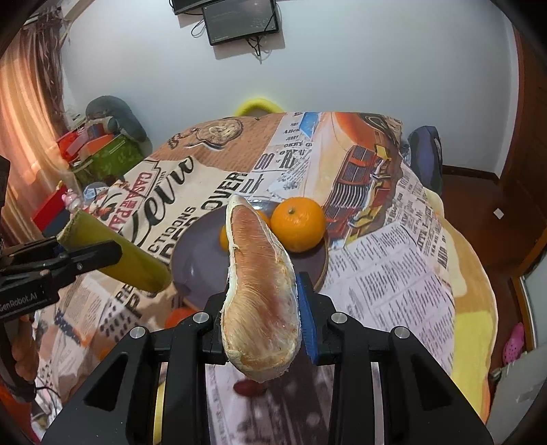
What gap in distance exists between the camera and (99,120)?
3.405ft

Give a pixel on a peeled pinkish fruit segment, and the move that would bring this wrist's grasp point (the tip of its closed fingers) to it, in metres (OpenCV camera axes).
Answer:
(259, 284), offset (-0.004, -0.011, -0.038)

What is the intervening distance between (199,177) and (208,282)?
0.27 metres

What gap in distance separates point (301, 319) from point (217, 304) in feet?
0.12

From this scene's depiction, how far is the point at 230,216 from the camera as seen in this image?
0.12 metres

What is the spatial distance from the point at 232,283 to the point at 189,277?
0.560ft

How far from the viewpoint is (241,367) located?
62 millimetres

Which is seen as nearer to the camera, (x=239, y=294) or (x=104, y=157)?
(x=239, y=294)

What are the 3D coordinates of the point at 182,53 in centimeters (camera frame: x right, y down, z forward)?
(-52.7, -107.7, 90.5)

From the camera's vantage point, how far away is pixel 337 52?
0.83 m

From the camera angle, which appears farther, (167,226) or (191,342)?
(167,226)

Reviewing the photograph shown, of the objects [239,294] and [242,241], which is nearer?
[239,294]

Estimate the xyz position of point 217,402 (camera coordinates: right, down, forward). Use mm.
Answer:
(-46, 164, 142)

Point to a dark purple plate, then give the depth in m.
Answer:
(198, 253), 0.266 m

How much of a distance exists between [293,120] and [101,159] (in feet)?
4.34

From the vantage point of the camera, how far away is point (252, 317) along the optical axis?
7.5 centimetres

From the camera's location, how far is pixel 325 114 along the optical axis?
0.48m

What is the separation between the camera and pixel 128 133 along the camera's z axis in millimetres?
1200

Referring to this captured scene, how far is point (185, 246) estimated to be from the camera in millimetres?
267
